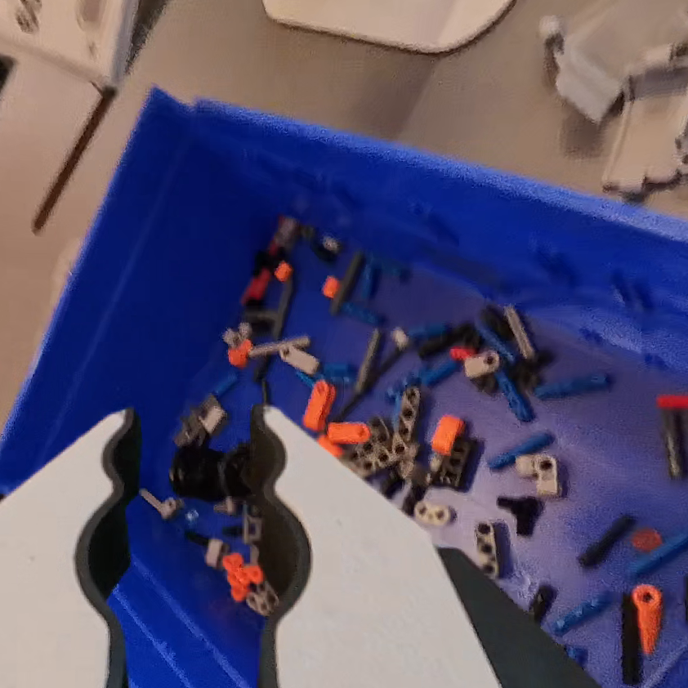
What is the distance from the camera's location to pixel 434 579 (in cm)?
8.8

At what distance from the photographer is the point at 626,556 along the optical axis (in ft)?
0.831

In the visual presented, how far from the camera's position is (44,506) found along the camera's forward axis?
9.1 cm

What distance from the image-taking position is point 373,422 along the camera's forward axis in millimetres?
313

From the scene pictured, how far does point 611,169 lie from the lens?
0.989 ft

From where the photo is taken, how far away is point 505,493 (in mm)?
281
